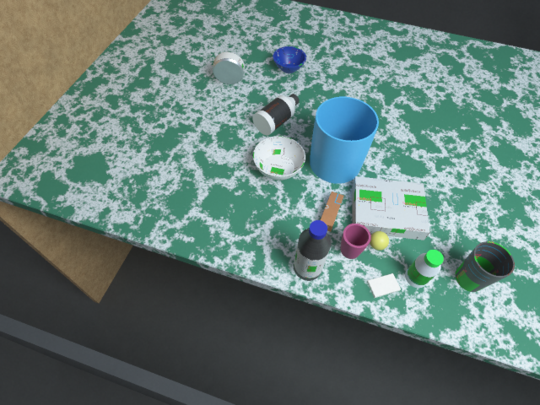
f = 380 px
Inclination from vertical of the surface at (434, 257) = 90°
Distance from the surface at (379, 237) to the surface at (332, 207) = 11.8 cm
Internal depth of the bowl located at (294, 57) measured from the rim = 3.8 cm
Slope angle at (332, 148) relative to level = 89°
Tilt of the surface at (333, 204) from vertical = 90°
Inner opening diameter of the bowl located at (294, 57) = 8.6 cm
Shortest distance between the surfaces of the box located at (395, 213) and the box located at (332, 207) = 2.3 cm
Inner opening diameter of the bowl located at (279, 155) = 11.6 cm
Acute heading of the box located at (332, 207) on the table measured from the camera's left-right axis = 68°
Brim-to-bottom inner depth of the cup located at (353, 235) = 6.3 cm
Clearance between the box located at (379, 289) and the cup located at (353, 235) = 5.2 cm
